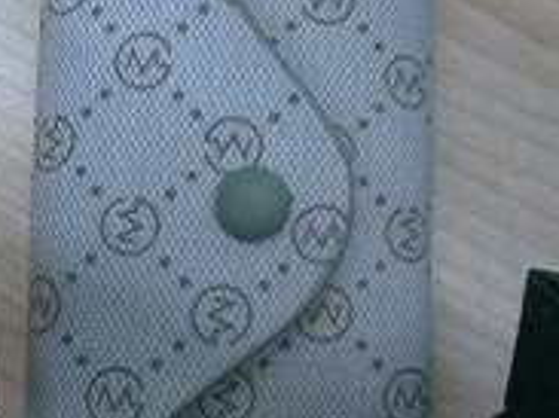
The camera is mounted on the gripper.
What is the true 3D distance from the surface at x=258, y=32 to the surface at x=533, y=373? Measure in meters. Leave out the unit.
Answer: 0.06
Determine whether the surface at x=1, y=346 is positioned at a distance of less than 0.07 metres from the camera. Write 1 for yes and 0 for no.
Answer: 0
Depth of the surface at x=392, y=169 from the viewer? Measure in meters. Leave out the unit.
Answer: 0.10
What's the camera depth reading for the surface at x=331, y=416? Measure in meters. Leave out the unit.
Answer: 0.10
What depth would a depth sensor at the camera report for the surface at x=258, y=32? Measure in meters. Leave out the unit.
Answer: 0.10
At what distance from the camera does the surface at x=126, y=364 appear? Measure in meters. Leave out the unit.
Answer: 0.09
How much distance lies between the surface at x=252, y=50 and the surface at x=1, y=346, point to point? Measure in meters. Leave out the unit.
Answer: 0.07
